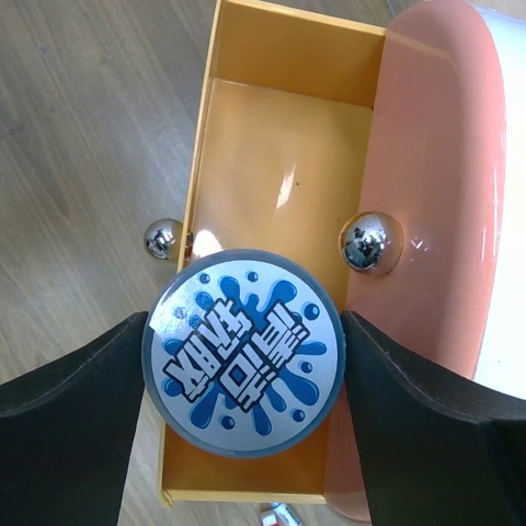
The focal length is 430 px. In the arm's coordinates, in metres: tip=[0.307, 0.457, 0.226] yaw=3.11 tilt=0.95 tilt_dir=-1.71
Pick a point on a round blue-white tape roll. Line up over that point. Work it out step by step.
Round blue-white tape roll: pixel (243, 355)
Going straight down, the gripper lands at: (243, 322)
Gap right in the picture: about -0.002 m
Gap up in the picture: about -0.008 m
Picture right, in the arm's axes = (cos(yaw), sin(yaw)) = (cos(3.11), sin(3.11)) = (-1.000, 0.032)
Picture up, in the arm's axes = (-sin(yaw), cos(yaw)) = (-0.032, -1.000)
Move = gap right * picture right + gap up * picture up = -0.002 * (-1.000, 0.032) + (-0.008) * (-0.032, -1.000) = (0.002, 0.008) m
Target = tip + move = (0.307, 0.457) + (0.002, 0.008) = (0.309, 0.465) m
Length of the move = sqrt(0.002^2 + 0.008^2) = 0.008 m
Lined up to begin with (within 0.02 m)? 0.008 < 0.02, so yes
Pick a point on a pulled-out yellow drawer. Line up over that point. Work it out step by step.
Pulled-out yellow drawer: pixel (270, 143)
Going straight down, the gripper lands at: (243, 322)
Gap right in the picture: about 0.028 m
Gap up in the picture: about 0.101 m
Picture right, in the arm's axes = (cos(yaw), sin(yaw)) = (cos(3.11), sin(3.11)) = (-1.000, 0.032)
Picture up, in the arm's axes = (-sin(yaw), cos(yaw)) = (-0.032, -1.000)
Move = gap right * picture right + gap up * picture up = 0.028 * (-1.000, 0.032) + 0.101 * (-0.032, -1.000) = (-0.031, -0.100) m
Target = tip + move = (0.307, 0.457) + (-0.031, -0.100) = (0.276, 0.357) m
Length of the move = sqrt((-0.031)^2 + (-0.100)^2) = 0.105 m
Lined up to begin with (within 0.02 m)? 0.105 >= 0.02, so no
